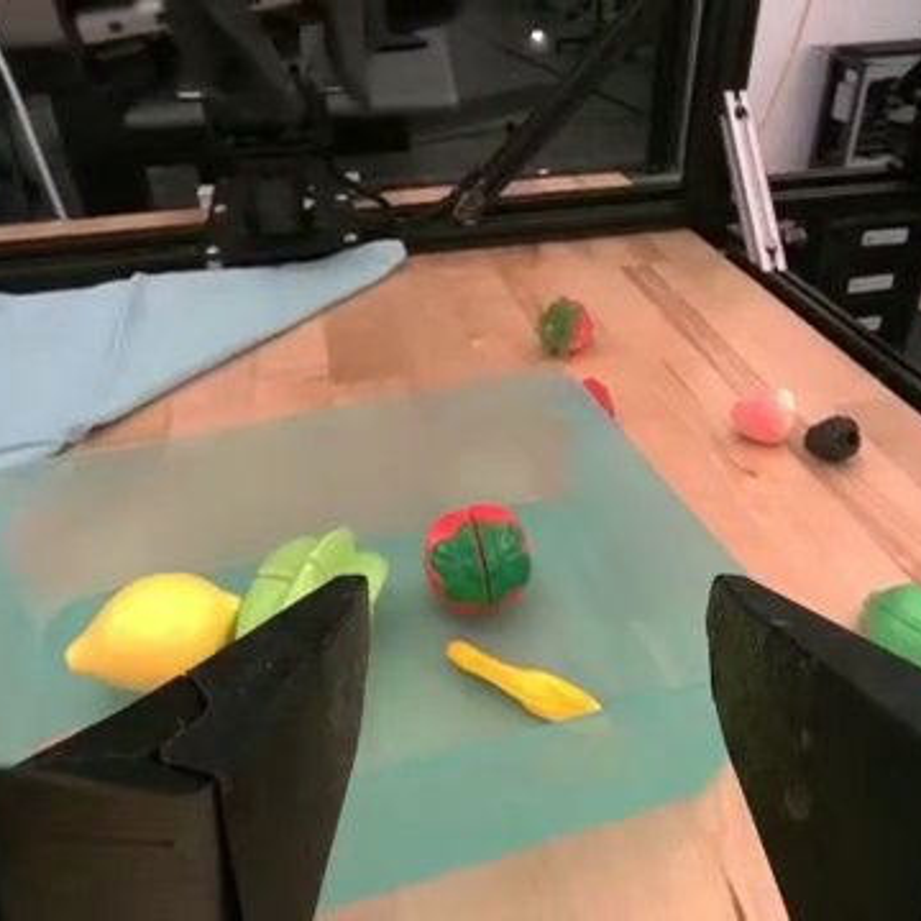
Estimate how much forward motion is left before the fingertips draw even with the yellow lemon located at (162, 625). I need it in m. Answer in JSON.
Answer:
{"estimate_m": 0.162}
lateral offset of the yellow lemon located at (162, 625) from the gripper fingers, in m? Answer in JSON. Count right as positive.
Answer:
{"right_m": -0.120}
